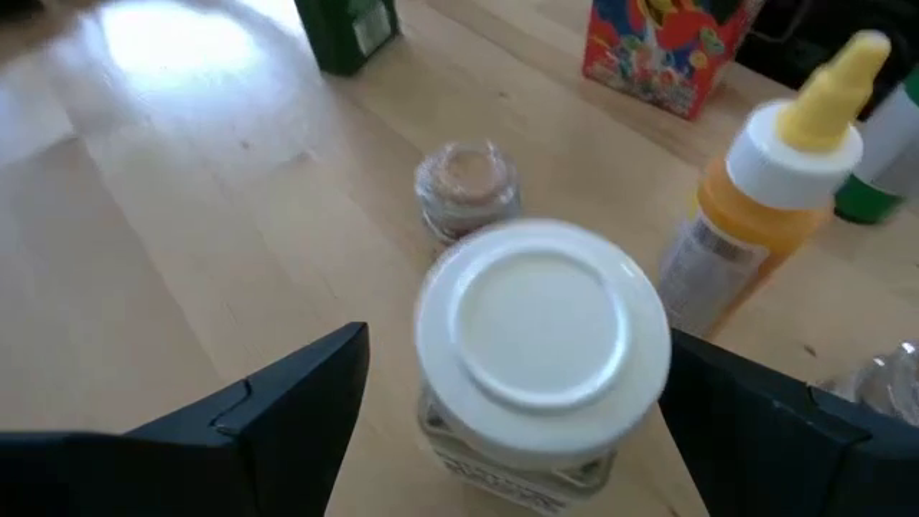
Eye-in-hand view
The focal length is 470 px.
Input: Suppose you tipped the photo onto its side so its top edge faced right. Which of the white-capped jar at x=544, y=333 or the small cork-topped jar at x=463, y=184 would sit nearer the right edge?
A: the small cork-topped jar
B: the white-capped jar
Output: A
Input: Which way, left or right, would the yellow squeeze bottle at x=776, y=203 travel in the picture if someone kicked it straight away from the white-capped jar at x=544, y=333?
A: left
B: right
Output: B
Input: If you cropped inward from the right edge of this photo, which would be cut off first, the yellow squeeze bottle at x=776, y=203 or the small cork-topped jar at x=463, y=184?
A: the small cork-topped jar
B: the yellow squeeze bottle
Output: B
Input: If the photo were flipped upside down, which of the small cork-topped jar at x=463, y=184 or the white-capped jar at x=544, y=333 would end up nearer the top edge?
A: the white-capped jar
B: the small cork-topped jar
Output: A
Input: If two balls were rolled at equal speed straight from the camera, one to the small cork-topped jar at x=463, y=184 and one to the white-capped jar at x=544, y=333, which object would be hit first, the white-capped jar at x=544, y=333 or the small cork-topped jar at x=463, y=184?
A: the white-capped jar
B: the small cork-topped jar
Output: A
